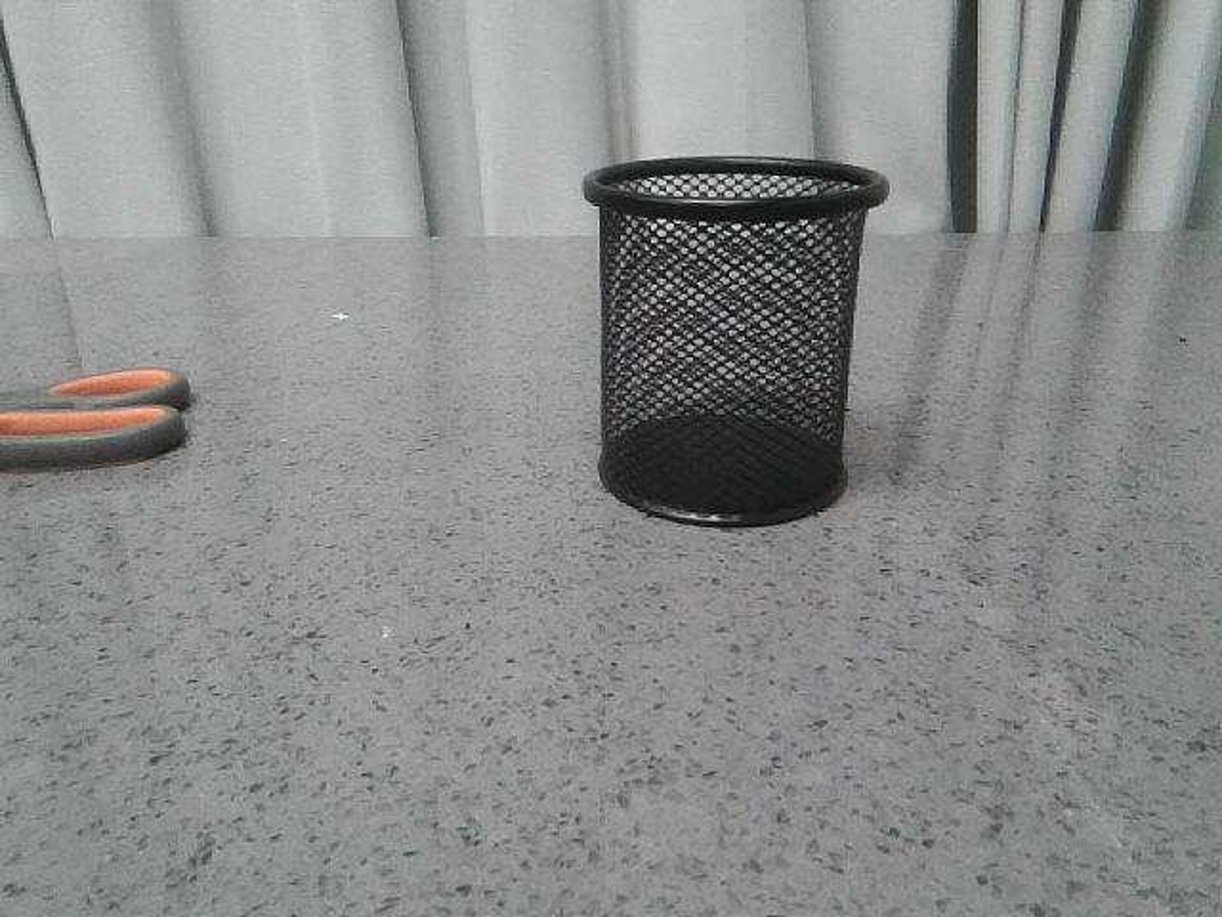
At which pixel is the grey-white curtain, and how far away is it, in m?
(121, 119), 0.638 m
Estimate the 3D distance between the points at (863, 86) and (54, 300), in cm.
60.7
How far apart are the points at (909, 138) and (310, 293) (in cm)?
46.5
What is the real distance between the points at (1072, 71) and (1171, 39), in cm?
6.4
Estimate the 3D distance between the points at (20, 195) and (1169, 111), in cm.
80.6
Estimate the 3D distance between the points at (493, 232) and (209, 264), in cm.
21.0
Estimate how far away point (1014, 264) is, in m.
0.696
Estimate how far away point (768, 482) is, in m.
0.275
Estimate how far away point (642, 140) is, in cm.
67.0
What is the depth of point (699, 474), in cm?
27.6
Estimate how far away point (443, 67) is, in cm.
67.6
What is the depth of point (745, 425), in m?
0.267
